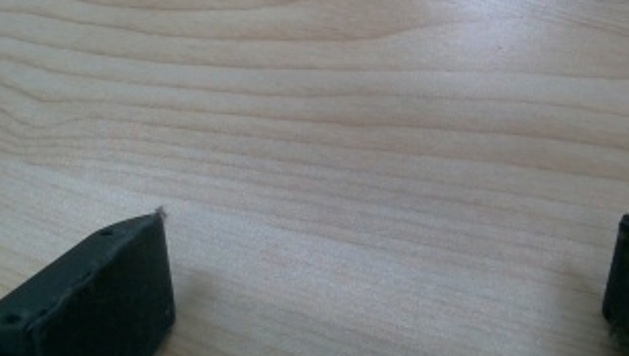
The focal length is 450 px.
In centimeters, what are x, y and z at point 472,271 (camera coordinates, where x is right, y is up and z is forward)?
(3.7, -2.2, 9.9)

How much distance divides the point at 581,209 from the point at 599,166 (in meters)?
0.01

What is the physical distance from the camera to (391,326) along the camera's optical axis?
0.312 ft

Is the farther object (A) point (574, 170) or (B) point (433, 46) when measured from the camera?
(B) point (433, 46)

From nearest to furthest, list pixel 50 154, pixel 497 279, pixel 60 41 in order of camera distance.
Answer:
pixel 497 279 → pixel 50 154 → pixel 60 41

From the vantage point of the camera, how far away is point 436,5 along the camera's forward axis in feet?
0.46

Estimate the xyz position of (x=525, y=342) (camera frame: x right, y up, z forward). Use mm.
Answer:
(46, -36, 91)

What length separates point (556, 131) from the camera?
0.12 m

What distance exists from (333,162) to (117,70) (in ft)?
0.23

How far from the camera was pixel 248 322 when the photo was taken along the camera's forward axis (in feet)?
0.32

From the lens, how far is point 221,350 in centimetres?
9.6

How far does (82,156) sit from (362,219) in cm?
7.6

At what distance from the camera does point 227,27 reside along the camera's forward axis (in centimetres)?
14.3

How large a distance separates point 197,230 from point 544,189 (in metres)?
0.09

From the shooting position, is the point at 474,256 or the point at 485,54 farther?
the point at 485,54

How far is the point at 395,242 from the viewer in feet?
0.34

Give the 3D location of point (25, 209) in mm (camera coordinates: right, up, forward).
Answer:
(-72, -8, 117)

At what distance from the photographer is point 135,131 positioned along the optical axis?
0.13 meters

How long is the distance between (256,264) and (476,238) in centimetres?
5.3

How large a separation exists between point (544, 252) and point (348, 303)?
0.157 ft

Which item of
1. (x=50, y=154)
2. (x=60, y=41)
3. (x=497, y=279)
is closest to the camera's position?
(x=497, y=279)

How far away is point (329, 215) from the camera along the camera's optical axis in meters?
0.11

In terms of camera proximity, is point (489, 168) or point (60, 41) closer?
point (489, 168)
